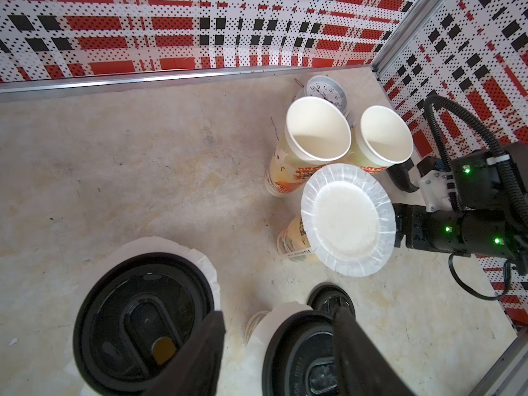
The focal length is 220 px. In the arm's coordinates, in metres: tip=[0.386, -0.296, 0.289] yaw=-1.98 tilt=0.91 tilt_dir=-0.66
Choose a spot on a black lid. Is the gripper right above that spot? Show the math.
Black lid: pixel (146, 305)
Going straight down, the gripper lands at: (222, 303)
Offset right in the image ≈ -0.068 m
Offset up in the image ≈ 0.003 m
Image right, in the arm's axes = (cos(yaw), sin(yaw)) = (cos(-1.98), sin(-1.98)) = (-0.398, -0.917)
Image up, in the arm's axes = (-sin(yaw), cos(yaw)) = (0.917, -0.398)
Move = offset right × image right + offset up × image up = -0.068 × (-0.398, -0.917) + 0.003 × (0.917, -0.398) = (0.030, 0.061) m
Target = tip + move = (0.386, -0.296) + (0.030, 0.061) = (0.416, -0.235) m
Length of the move = √(0.030² + 0.061²) = 0.068 m
Lined up (within 0.02 m)? 0.068 ≥ 0.02, so no
